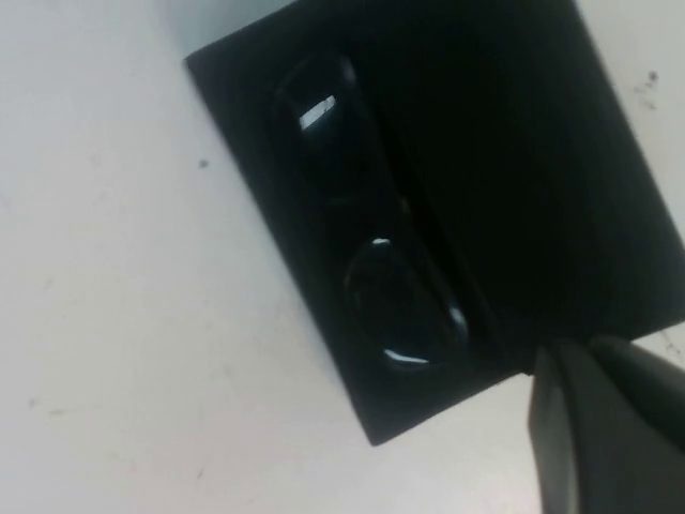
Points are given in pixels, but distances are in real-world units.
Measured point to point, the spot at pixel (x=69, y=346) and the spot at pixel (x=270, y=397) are 92 mm apart.
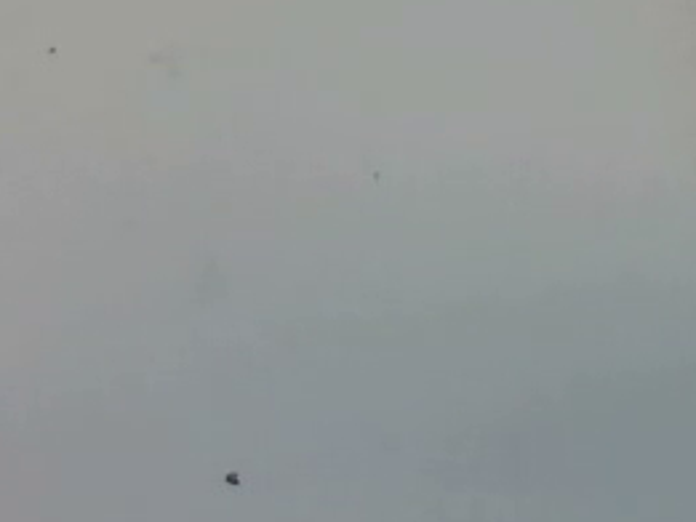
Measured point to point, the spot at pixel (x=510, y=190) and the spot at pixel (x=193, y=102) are 73 mm apart.
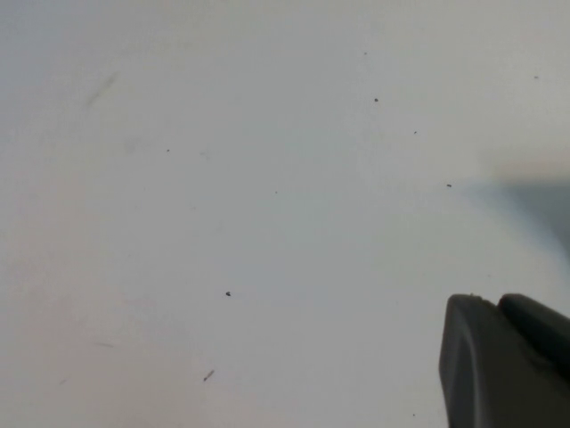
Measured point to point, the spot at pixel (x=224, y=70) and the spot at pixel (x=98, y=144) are 117 mm apart.
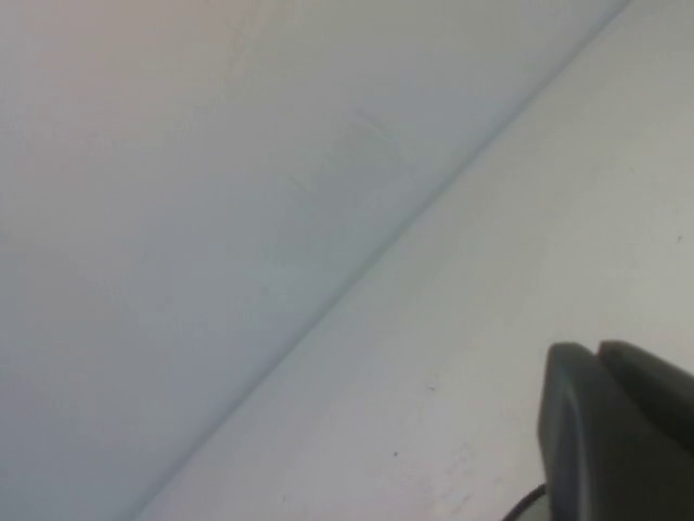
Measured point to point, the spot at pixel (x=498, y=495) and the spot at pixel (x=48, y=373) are 578 mm apart.
